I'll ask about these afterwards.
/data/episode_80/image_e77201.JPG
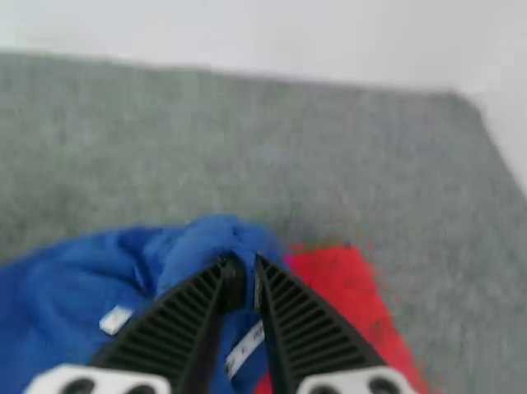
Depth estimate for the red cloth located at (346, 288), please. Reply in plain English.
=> The depth is 30.6 cm.
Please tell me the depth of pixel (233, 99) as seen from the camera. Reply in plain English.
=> Looks like 41.1 cm.
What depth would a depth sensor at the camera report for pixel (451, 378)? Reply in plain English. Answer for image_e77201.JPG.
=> About 31.0 cm from the camera.
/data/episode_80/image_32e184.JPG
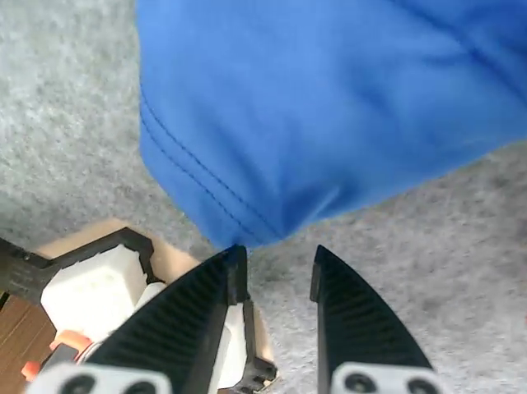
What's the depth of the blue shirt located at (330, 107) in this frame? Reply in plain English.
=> 11.9 cm from the camera.
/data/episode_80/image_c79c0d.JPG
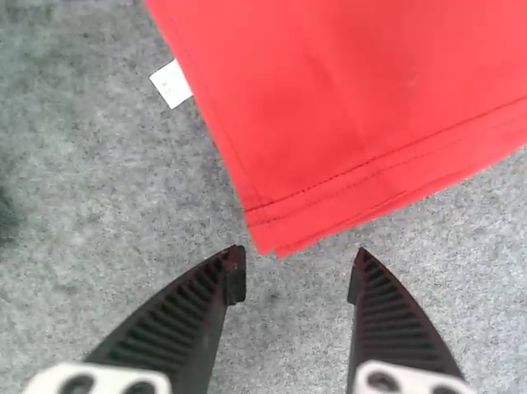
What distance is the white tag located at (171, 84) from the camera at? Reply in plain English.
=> The white tag located at (171, 84) sits about 13.9 cm away.
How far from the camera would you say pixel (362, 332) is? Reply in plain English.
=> Close to 9.1 cm.
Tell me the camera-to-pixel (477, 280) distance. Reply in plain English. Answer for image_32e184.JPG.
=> It's roughly 15.2 cm from the lens.
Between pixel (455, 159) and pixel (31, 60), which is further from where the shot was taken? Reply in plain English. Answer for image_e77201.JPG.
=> Pixel (455, 159) is deeper.
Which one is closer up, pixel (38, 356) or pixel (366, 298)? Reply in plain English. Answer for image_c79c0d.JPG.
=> The closer one is pixel (366, 298).
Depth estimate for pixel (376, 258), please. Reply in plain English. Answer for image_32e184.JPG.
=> Depth: 15.4 cm.
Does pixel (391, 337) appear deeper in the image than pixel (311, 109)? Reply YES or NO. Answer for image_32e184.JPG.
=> NO
